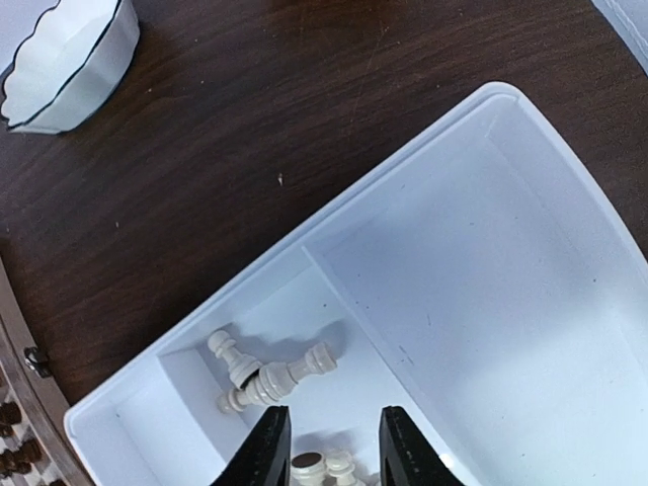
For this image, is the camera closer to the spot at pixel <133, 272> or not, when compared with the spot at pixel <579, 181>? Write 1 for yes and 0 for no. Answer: 0
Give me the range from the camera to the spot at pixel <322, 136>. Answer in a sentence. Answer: The camera is separated from the spot at pixel <322, 136> by 16.7 centimeters.
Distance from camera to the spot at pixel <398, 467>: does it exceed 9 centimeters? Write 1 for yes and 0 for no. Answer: 0
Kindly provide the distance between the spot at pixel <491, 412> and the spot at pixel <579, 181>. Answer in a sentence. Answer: The segment joining the spot at pixel <491, 412> and the spot at pixel <579, 181> has a length of 10.6 centimeters.
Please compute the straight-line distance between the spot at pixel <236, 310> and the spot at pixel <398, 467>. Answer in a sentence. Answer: Going straight from the spot at pixel <236, 310> to the spot at pixel <398, 467> covers 9.6 centimeters.
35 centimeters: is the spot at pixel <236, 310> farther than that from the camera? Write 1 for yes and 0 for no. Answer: 0
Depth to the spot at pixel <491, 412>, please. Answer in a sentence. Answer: The z-distance from the camera to the spot at pixel <491, 412> is 13.1 centimeters.
